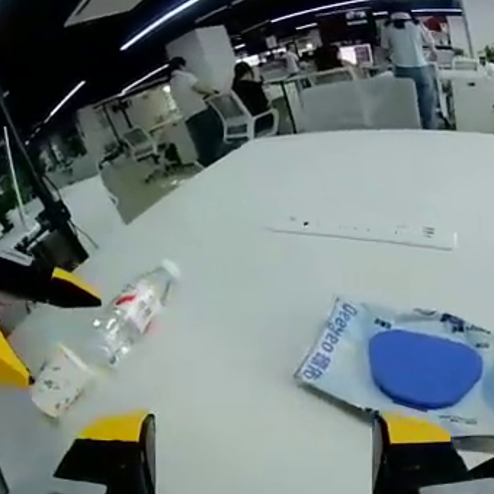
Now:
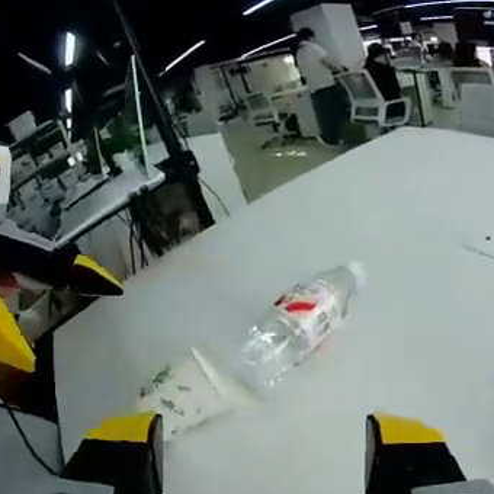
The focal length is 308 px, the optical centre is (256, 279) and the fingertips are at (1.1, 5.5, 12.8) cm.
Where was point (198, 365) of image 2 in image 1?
[64, 353]
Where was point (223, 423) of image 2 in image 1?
[90, 391]
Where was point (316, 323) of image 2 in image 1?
[137, 310]
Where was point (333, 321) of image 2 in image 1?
[153, 307]
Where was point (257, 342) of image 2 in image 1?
[100, 330]
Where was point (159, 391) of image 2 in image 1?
[42, 376]
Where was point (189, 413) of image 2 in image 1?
[62, 386]
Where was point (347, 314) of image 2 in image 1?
[168, 300]
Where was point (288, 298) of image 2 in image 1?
[120, 296]
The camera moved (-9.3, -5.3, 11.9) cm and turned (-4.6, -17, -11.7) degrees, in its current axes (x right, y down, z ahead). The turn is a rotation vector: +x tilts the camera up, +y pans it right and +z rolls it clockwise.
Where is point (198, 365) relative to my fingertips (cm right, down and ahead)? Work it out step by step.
Same point in image 1: (64, 353)
Lens distortion: large, but it mostly cancels out here
With the camera's turn undone = (64, 353) rotated by (4.6, 17, 11.7) degrees = (168, 293)
Disparity in y = 293 - 365 = -72 px
Pixels from centre = 293 - 279 = 14 px
Depth = (focal length * move down - pixels from centre * move ahead) / disparity = (308 * (-5.3) - 14 * 11.9) / (-72) = (-1632.4 - 166.6) / (-72) = -1799 / (-72) = 25.0 cm
Right of the camera ≈ -4.9 cm
Down from the camera ≈ 7.3 cm
Offset = (right, down, depth) - fingertips = (-4.9, 7.3, 25.0) - (1.1, 5.5, 12.8) = (-6.0, 1.8, 12.2) cm
Is that point where the fingertips would close? no
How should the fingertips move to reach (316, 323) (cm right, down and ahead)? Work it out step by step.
Same point in image 1: (137, 310)
Lens distortion: too large to triangulate
Depth by eye ≈ 28.2 cm
Right of the camera = (x - centre x) * depth / focal length = (316 - 256) * 28.2 / 308 = 5.5 cm
Down from the camera = (y - centre y) * depth / focal length = (323 - 279) * 28.2 / 308 = 4.0 cm
Offset = (right, down, depth) - fingertips = (5.5, 4.0, 28.2) - (1.1, 5.5, 12.8) = (4.4, -1.5, 15.4) cm
Is that point where the fingertips would close? no
